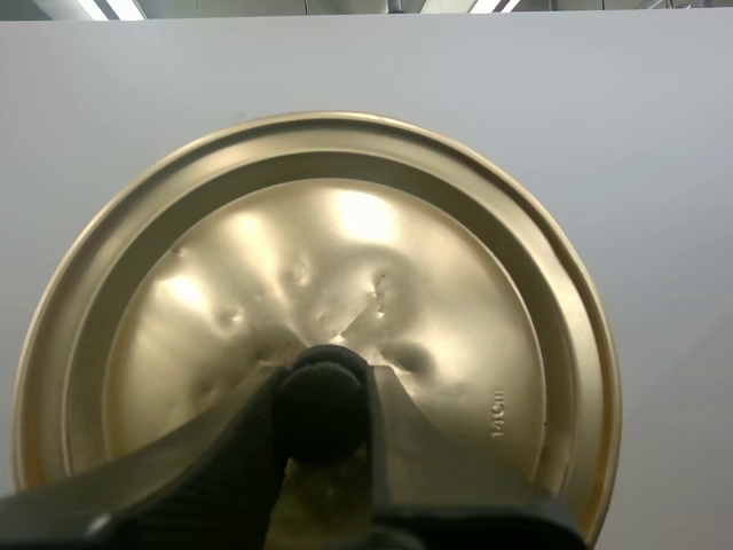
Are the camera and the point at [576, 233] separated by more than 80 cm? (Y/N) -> N.
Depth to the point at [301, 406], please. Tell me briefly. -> Its depth is about 11.2 cm.
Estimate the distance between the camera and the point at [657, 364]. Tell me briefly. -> Its depth is about 48.3 cm.
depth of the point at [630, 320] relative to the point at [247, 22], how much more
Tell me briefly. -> Just about 8.8 cm.
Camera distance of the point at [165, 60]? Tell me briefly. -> About 37.8 cm from the camera.
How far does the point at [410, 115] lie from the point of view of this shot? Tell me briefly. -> Looks like 40.3 cm.
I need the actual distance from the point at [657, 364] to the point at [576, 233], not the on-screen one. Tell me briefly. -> Looks like 18.1 cm.
